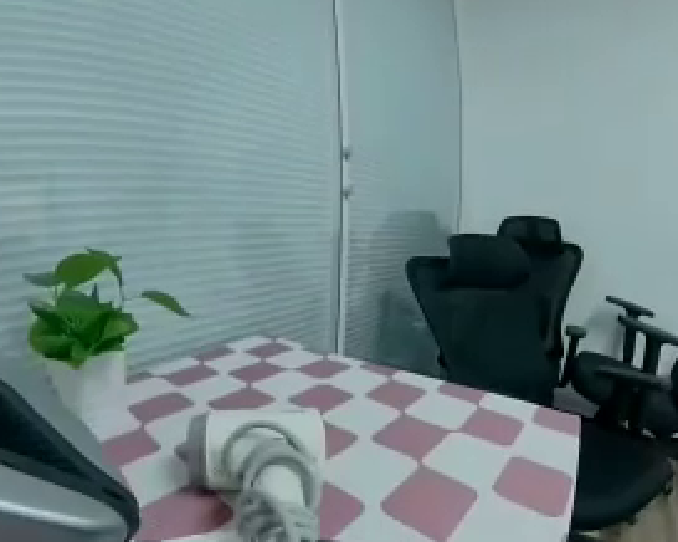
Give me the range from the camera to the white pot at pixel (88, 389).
35.1 centimeters
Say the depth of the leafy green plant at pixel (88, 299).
39.3 centimeters
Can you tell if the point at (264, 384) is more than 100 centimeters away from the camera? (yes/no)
no
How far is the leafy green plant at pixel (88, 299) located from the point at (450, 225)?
173.3 centimeters
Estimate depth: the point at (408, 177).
143.6 centimeters
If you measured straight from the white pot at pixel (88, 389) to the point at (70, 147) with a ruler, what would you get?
37.8 centimeters
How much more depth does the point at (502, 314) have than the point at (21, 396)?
118.6 centimeters
